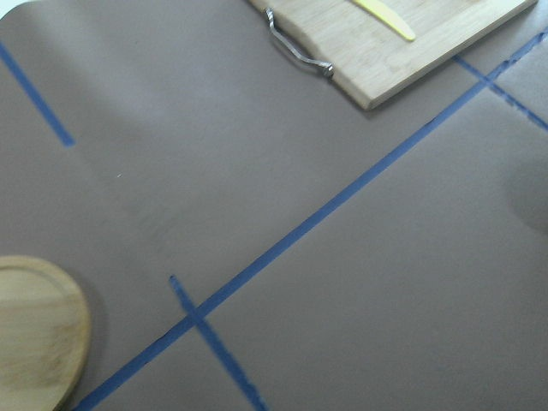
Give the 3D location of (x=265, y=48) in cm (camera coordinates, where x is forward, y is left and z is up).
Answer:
(45.5, 1.1, 18.2)

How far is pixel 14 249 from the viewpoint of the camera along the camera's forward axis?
1.085ft

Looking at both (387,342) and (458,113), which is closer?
(387,342)

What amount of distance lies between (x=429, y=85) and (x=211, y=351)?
36.2cm

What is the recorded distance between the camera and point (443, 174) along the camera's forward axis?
1.295 feet

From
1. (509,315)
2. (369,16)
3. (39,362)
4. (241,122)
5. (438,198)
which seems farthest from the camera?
(369,16)

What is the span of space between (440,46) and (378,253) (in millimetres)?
268

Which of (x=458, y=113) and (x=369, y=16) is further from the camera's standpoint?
(x=369, y=16)

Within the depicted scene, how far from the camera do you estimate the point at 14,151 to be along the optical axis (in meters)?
0.374

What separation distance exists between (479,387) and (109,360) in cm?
28.4

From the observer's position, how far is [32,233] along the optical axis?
0.338 m

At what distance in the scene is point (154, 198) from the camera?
14.23 inches

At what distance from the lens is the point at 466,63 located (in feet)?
1.536

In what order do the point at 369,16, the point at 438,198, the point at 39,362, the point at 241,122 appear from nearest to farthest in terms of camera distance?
the point at 39,362 < the point at 438,198 < the point at 241,122 < the point at 369,16

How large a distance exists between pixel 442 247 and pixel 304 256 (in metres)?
0.126

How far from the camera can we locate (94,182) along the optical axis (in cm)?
36.5

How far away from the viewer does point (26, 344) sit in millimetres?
292

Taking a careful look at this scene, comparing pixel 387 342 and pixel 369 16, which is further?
pixel 369 16

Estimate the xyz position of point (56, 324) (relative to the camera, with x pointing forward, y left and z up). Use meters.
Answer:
(0.300, 0.164, -0.088)

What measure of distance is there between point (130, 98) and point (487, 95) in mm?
390

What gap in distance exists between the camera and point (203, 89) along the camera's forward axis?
1.386 feet

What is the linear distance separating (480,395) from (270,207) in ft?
0.739

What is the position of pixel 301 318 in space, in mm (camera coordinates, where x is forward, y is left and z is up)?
(322, -22, -89)
